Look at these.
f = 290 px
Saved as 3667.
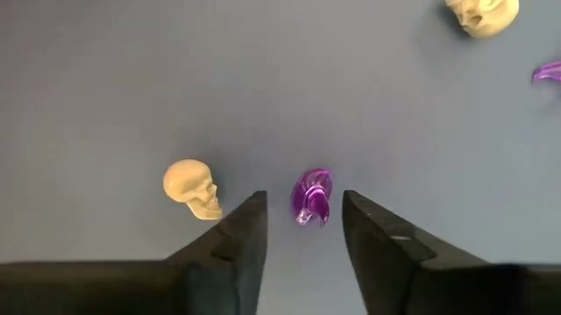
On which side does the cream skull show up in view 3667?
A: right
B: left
B: left

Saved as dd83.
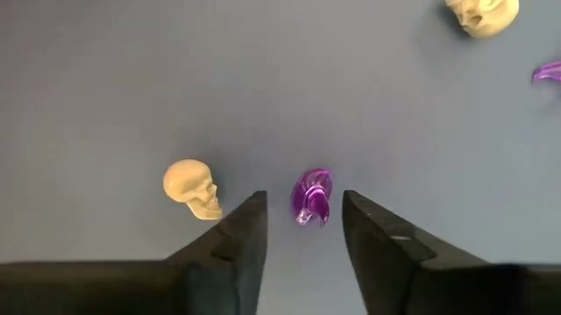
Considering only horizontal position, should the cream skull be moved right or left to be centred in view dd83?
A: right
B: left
A: right

